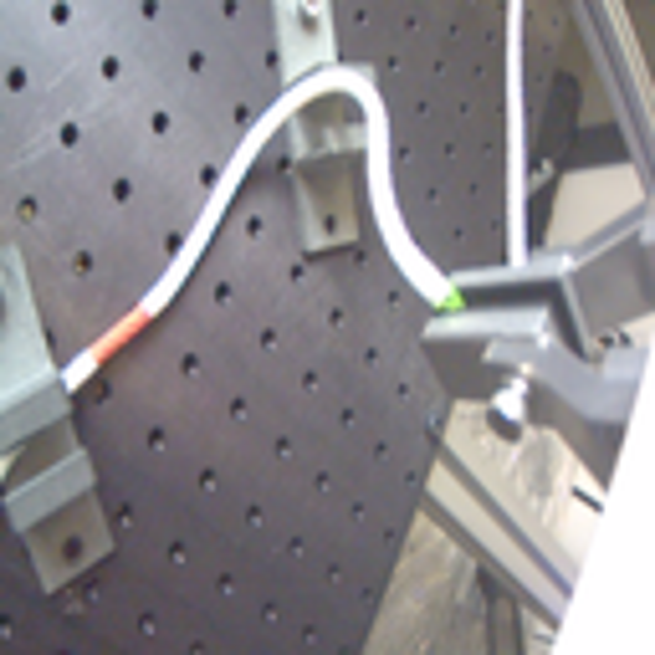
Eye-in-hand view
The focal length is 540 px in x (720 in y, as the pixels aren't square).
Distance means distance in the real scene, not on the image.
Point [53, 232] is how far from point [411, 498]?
About 19.0 centimetres.
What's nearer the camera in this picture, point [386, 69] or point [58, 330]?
Point [58, 330].
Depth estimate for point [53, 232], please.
About 16.5 centimetres.
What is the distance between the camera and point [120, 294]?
About 18.0 centimetres.
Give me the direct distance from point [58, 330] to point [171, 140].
About 6.6 centimetres.
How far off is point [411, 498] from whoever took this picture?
About 26.6 centimetres.
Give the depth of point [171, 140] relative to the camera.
About 18.9 centimetres.
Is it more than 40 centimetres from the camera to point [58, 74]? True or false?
False.
